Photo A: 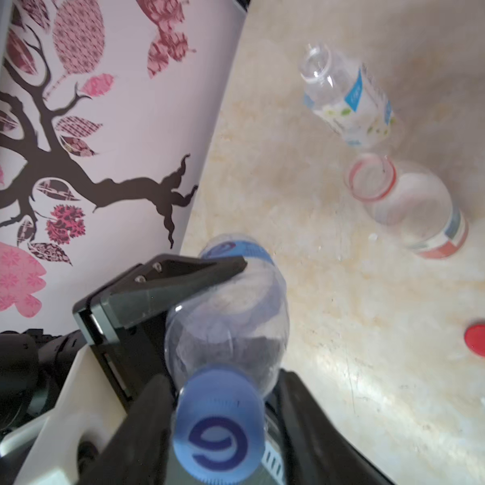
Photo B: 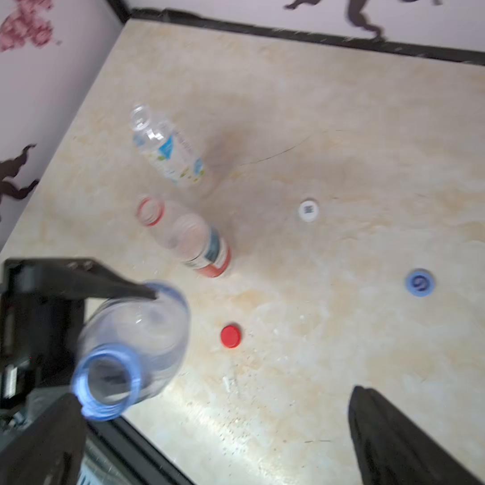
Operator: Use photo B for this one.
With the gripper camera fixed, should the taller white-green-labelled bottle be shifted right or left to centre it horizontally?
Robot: right
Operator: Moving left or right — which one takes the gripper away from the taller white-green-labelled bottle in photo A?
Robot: left
